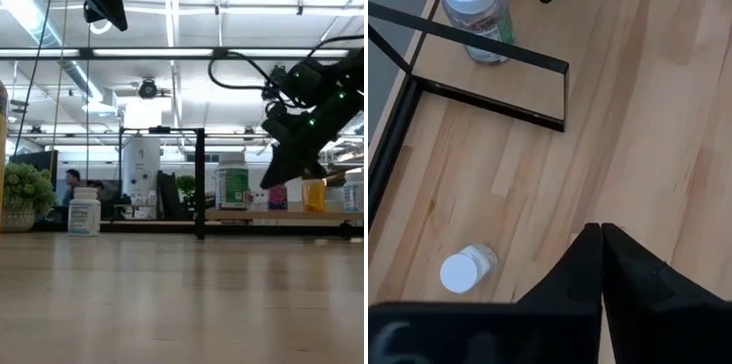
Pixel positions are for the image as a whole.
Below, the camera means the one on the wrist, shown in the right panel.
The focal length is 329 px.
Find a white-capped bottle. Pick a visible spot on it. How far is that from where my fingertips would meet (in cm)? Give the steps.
Where the fingertips would meet: pixel (603, 242), depth ≈ 11.0 cm
White-capped bottle: pixel (466, 268), depth ≈ 33.6 cm
Ahead = object depth - fingertip depth = 33.6 - 11.0 = 22.6 cm
Right of the fingertips ≈ -12.0 cm
Down from the fingertips ≈ 6.7 cm
Distance = sqrt(ahead^2 + right^2 + down^2) = sqrt(22.6^2 + (-12.0)^2 + 6.7^2) = 26.5 cm
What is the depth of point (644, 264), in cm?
7.6
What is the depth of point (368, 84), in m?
1.29
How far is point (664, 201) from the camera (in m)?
0.44
